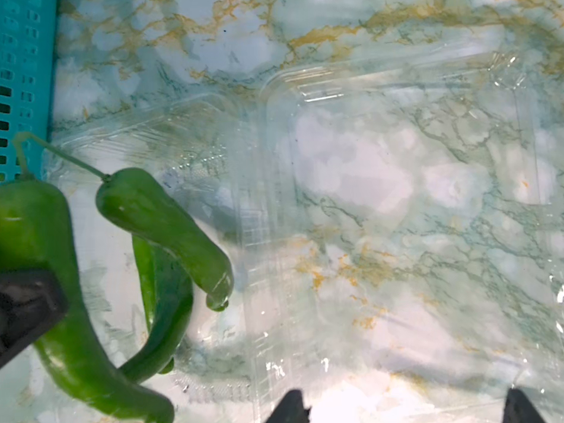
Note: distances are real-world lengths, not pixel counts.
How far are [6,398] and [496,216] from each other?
0.368m

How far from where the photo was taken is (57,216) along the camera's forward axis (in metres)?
0.151

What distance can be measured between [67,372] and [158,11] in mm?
221

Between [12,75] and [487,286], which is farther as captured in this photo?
[12,75]

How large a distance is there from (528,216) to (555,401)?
0.261ft

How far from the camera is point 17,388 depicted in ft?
1.166

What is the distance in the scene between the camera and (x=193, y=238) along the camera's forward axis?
20.2cm

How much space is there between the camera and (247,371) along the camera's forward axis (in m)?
0.247

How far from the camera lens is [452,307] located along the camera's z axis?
185mm

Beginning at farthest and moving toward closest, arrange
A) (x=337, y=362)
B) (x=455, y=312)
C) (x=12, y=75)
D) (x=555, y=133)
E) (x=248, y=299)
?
(x=12, y=75) > (x=248, y=299) > (x=337, y=362) > (x=455, y=312) > (x=555, y=133)

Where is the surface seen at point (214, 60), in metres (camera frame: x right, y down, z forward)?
(-0.039, -0.089, 0.265)

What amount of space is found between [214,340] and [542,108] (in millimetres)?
218

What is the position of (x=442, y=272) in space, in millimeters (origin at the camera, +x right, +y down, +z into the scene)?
(80, 29, 188)

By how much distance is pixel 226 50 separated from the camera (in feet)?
0.856

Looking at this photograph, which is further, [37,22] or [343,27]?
[37,22]

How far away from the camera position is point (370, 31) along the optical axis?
0.686 ft

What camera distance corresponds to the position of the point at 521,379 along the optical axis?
0.551 feet

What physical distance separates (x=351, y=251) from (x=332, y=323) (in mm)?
38

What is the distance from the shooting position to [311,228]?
22.6cm

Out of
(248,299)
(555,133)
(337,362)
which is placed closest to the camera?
(555,133)

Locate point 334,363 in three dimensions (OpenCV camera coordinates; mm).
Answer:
(30, 76, 219)

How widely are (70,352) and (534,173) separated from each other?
7.58 inches

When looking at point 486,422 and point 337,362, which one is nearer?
point 486,422
